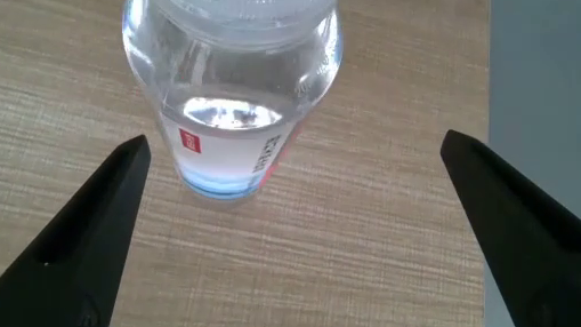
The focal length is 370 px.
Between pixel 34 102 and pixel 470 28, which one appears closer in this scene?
pixel 34 102

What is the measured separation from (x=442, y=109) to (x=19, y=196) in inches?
11.61

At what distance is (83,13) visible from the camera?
0.24 m

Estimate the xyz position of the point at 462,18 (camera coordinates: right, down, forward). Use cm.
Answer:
(14.2, -11.9, 31.7)

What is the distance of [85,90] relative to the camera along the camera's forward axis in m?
0.24

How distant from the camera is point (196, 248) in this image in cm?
22.6

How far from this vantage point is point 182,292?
0.714ft

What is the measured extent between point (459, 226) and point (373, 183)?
6.8cm

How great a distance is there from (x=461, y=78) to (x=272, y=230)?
193 mm

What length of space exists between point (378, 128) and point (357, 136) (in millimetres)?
18

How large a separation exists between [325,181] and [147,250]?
0.12 metres

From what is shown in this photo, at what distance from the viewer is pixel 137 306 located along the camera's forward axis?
0.689 ft

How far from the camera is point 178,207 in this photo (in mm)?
231

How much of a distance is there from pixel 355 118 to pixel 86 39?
19.4cm

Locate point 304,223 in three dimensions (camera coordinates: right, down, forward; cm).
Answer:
(0.9, 3.9, 24.6)

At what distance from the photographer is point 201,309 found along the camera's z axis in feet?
0.71

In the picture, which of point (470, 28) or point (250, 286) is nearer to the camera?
point (250, 286)

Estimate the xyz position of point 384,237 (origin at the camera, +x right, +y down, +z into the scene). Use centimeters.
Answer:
(6.2, 4.9, 25.5)

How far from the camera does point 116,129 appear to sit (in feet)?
0.77

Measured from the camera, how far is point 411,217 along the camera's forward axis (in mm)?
263
